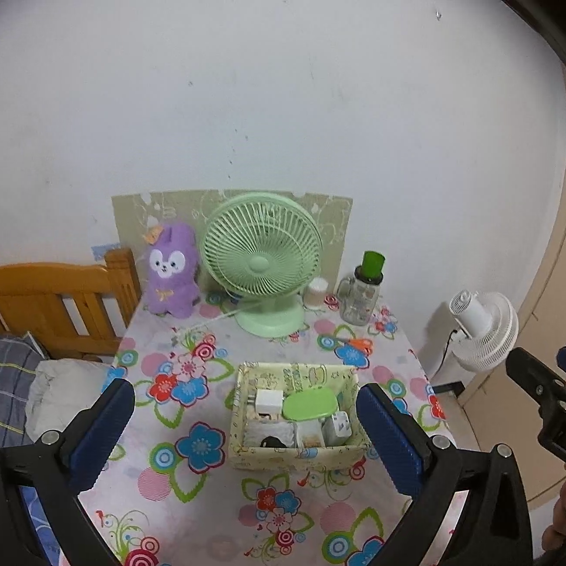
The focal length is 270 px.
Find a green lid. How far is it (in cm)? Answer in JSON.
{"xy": [374, 260], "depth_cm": 54.0}
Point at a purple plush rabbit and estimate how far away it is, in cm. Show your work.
Location: (173, 256)
Edge pixels: (169, 313), (179, 223)
Span in pixels = √((179 − 169)² + (313 − 223)²) = 91 px
True span ≈ 22.0 cm
Depth = focal length × true span ÷ span in pixels = 270 × 22.0 ÷ 91 = 65.3 cm
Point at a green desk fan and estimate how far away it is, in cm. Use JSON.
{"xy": [261, 244], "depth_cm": 42.6}
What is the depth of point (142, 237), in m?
0.64
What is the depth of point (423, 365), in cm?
100.7
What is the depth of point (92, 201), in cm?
56.8
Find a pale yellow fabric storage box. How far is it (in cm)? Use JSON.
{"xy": [289, 378], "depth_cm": 43.3}
